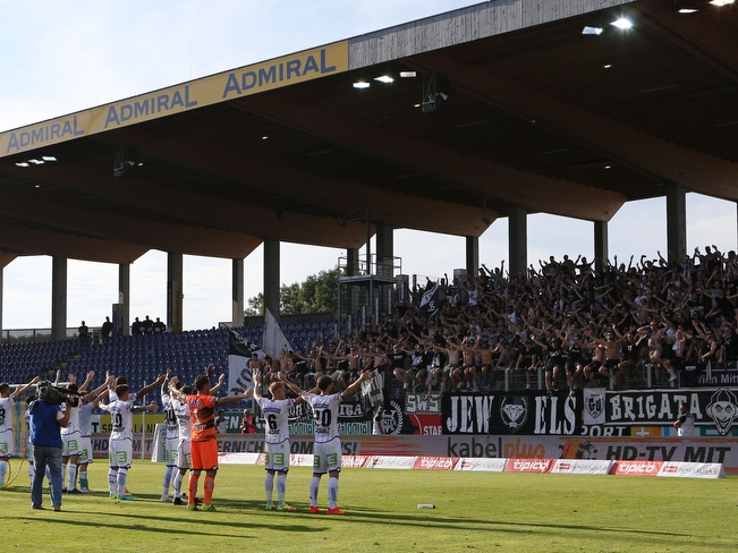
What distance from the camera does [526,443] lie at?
93.0 ft

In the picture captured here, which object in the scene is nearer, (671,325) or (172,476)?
(172,476)

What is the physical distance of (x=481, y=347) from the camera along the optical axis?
32.3 meters

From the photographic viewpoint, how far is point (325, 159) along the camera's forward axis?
1588 inches

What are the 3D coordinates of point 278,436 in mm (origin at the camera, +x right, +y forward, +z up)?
(-1425, 17174, -2521)

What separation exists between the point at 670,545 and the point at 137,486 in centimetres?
1318

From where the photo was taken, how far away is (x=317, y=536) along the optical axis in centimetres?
1330

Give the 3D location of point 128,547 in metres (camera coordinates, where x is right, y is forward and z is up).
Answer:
(-2.68, 12.18, -3.03)

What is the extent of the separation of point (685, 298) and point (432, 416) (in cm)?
795

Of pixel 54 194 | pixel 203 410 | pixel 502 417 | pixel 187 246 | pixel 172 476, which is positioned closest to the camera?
pixel 203 410

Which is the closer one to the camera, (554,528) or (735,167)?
(554,528)

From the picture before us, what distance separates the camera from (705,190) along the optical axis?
39.8 meters

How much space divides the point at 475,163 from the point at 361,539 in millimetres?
28876

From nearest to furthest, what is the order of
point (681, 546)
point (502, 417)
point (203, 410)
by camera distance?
point (681, 546) → point (203, 410) → point (502, 417)

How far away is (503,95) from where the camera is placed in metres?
30.8

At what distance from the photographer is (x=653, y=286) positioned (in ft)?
108

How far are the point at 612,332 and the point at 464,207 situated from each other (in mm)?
21196

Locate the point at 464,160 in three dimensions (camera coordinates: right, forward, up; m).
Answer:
(3.49, 40.06, 4.26)

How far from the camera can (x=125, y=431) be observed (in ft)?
64.0

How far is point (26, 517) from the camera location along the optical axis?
621 inches

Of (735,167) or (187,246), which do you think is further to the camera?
(187,246)

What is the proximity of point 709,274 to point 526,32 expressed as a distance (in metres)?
10.0

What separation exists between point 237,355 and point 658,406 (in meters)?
17.1
